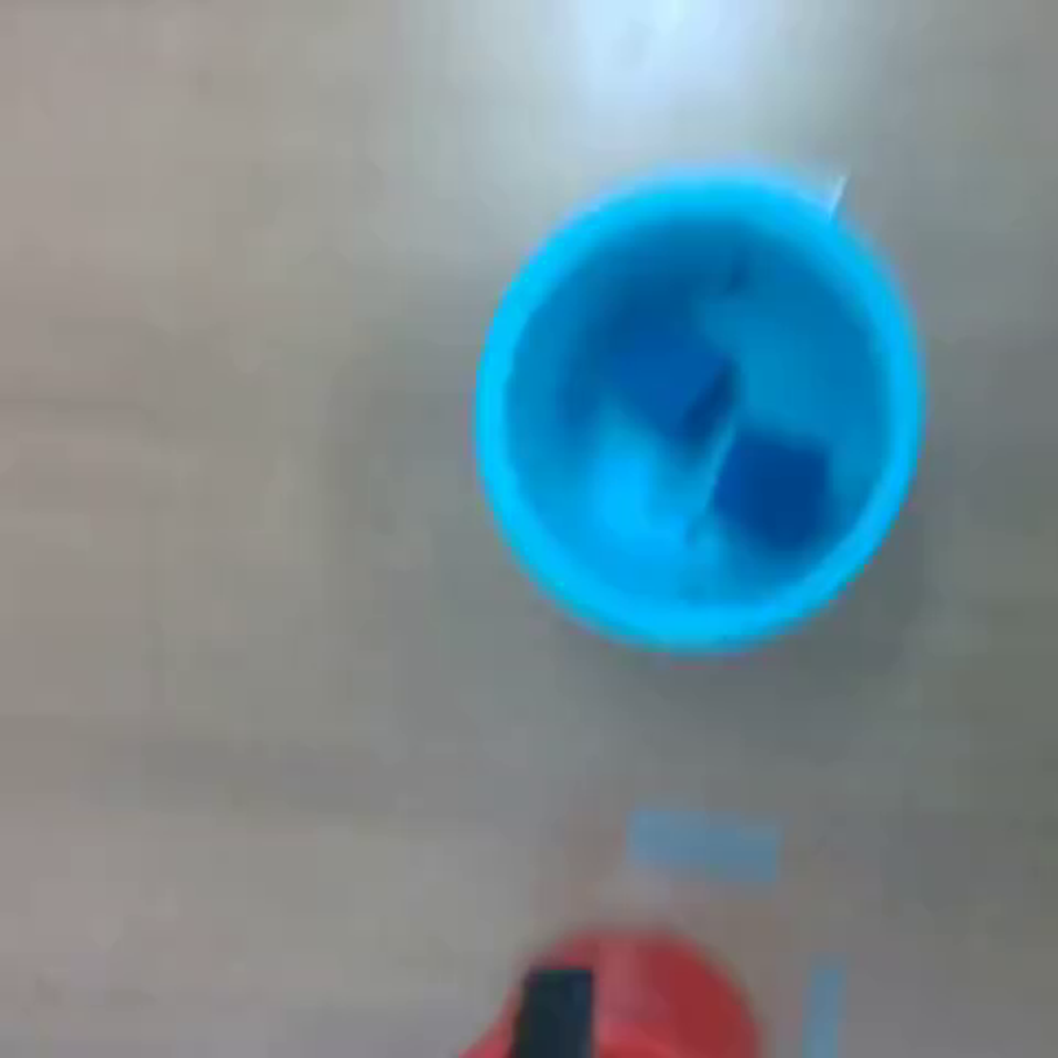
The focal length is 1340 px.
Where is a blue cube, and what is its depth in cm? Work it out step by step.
Location: (772, 486)
Edges: (720, 476), (825, 503)
Apparent size = sqrt((825 - 720)^2 + (503 - 476)^2) = 108 px
Actual size: about 2.9 cm
Distance = focal length * actual size / apparent size = 1340 * 2.9 / 108 = 36.0 cm
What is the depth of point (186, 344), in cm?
38.2
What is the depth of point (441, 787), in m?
0.397
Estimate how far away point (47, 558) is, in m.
0.395
